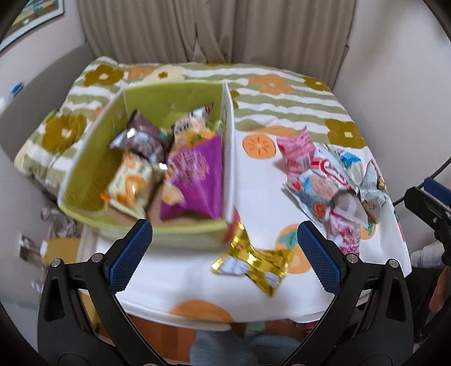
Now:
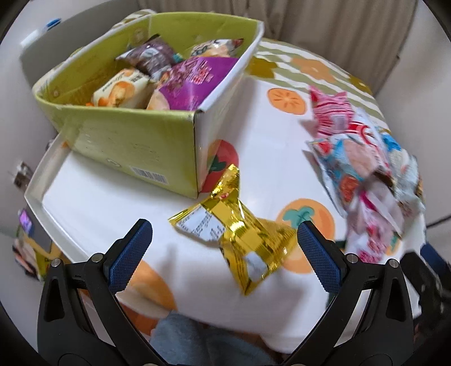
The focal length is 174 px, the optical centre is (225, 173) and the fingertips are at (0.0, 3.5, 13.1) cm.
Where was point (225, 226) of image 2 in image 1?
[248, 263]
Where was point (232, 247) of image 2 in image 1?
[255, 272]
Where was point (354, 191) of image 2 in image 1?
[324, 209]
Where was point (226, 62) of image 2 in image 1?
[212, 146]
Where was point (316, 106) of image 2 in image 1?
[285, 153]
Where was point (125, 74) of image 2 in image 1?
[129, 166]
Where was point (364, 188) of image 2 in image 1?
[333, 204]
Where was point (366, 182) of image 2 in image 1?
[332, 201]
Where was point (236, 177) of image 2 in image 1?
[244, 231]
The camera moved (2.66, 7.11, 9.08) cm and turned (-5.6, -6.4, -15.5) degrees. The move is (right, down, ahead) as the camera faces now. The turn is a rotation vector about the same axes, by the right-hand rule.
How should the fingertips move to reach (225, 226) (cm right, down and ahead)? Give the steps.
Match in image 1: (248, 263)
Lens distortion: too large to triangulate
Depth by eye ≈ 15.5 cm
Right of the camera ≈ 0.0 cm
Down from the camera ≈ 4.9 cm
Offset = (right, down, depth) - fingertips = (0.0, 4.9, 15.5) - (0.0, 3.5, 13.1) = (0.0, 1.4, 2.4) cm
Is that point where the fingertips would close? no
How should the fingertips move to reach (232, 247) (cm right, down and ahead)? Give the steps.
Match in image 1: (255, 272)
Lens distortion: large, but it mostly cancels out here
Corrected for the turn = (255, 272) rotated by (5.6, 6.4, 15.5) degrees = (248, 259)
Shift in x = 248 - 232 = 16 px
Pixels from centre = 248 - 225 = 23 px
Depth = (focal length · move right - pixels from centre · move ahead) / shift = (174 · 2.66 - 23 · 9.08) / 16 = (462.84 - 208.84) / 16 = 254 / 16 = 15.9 cm
Right of the camera ≈ 0.7 cm
Down from the camera ≈ 7.1 cm
Offset = (right, down, depth) - fingertips = (0.7, 7.1, 15.9) - (0.0, 3.5, 13.1) = (0.7, 3.6, 2.8) cm
Is that point where the fingertips would close? no
